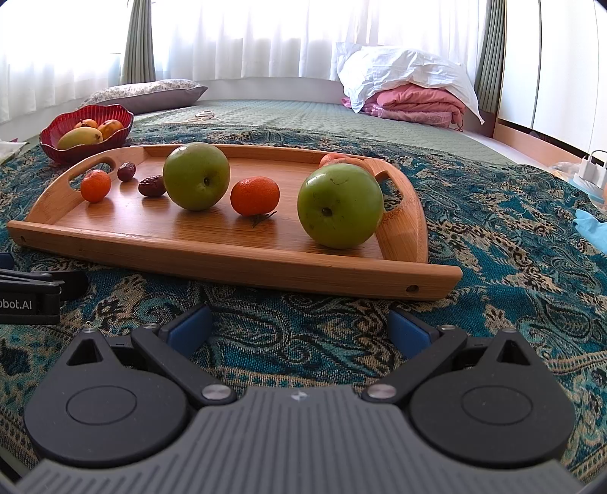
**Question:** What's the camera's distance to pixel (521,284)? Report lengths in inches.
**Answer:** 6.9 inches.

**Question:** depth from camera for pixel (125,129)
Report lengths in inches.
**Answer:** 17.5 inches.

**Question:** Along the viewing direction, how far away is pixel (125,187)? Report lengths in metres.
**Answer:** 0.272 metres.

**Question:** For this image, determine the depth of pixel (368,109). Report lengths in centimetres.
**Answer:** 122.4 centimetres.

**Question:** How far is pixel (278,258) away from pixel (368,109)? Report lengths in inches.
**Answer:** 51.1 inches.

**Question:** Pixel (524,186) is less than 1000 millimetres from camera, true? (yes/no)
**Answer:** Yes.

